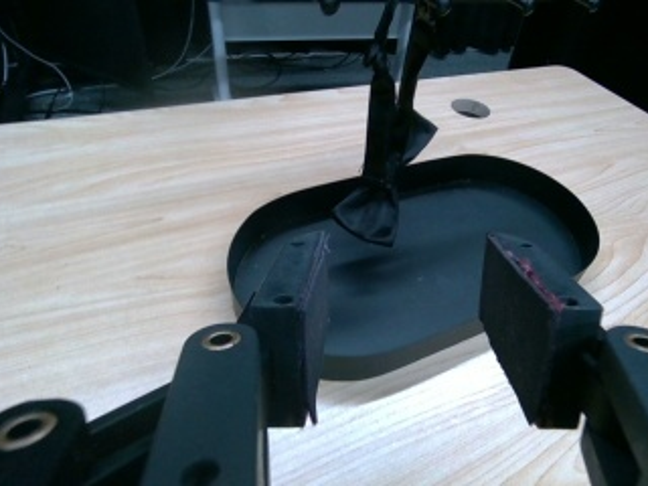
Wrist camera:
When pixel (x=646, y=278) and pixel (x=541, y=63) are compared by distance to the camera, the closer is pixel (x=646, y=278).
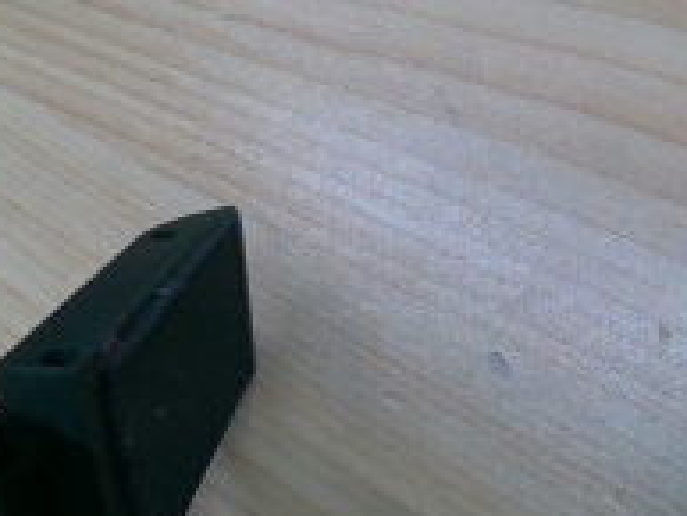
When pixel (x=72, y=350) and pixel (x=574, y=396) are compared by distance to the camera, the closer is pixel (x=72, y=350).
